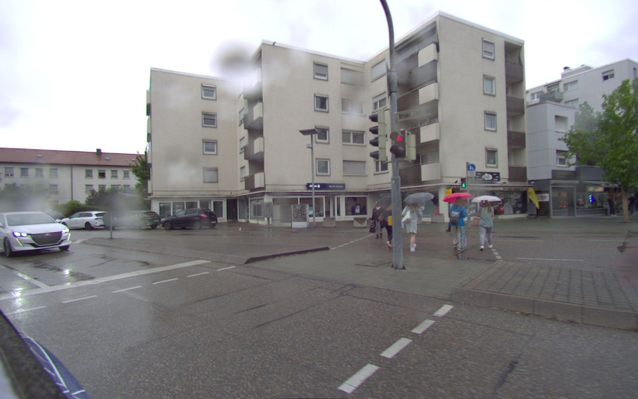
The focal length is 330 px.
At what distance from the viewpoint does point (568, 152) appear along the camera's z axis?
90.9 feet

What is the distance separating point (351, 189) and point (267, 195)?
8.05m

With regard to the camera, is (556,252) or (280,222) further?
(280,222)

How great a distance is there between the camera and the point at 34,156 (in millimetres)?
56464

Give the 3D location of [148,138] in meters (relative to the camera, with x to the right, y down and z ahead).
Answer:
(-16.25, -5.73, 32.43)

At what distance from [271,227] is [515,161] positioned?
21.6 metres

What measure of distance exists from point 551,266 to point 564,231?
38.8 feet

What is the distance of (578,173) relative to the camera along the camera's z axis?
2795cm

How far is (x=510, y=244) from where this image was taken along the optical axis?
11.2 metres

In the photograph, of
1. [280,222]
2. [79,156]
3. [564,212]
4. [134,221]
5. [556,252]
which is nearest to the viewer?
[556,252]

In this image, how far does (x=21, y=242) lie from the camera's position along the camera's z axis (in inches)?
423

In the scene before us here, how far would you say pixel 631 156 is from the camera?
2040 centimetres

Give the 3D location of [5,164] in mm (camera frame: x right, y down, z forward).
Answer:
(-48680, -5198, 52306)

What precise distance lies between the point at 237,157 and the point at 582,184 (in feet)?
104

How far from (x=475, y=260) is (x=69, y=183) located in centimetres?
6661

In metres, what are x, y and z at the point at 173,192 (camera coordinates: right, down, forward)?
(-13.45, -0.60, 31.86)

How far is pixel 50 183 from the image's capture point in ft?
181

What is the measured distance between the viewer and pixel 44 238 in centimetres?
1112

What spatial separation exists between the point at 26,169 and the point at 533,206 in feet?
230

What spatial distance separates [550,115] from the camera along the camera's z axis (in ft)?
87.3

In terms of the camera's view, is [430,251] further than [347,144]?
No

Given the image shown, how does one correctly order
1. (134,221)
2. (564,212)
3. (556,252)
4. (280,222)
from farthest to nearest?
(564,212) → (134,221) → (280,222) → (556,252)

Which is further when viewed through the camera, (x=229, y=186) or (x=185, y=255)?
(x=229, y=186)
